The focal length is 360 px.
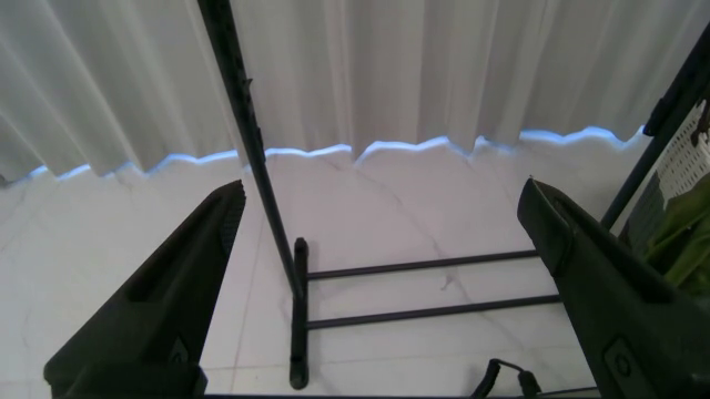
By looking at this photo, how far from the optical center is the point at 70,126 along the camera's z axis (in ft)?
4.011

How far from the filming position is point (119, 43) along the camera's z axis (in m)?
1.114

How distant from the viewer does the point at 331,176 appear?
129.2cm

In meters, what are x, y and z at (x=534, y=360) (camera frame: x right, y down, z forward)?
(0.397, 0.349, 0.785)

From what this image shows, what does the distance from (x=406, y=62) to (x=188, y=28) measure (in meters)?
0.682

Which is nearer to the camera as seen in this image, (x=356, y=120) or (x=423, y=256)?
(x=423, y=256)

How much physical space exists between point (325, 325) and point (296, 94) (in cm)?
77.8

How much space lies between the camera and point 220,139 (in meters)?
1.345

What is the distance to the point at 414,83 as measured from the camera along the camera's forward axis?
1222 mm

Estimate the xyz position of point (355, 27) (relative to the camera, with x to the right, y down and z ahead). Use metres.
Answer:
(0.007, -0.533, 1.089)

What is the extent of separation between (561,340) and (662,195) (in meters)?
0.373

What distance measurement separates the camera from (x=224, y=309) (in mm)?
914

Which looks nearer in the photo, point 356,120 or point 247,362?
point 247,362

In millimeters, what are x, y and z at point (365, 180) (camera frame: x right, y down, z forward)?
(44, -77, 1268)

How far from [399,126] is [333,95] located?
0.278 m

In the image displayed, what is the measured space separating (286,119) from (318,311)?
73.4 centimetres

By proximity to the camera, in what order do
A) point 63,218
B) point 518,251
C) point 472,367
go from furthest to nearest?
point 63,218
point 518,251
point 472,367

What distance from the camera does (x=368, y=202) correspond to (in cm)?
118.5

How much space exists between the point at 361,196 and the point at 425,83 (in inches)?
17.64

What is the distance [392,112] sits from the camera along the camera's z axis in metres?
1.314

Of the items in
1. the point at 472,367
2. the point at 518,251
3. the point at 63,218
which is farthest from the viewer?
the point at 63,218

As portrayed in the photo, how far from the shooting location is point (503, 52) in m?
1.143

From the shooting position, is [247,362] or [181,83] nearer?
[247,362]
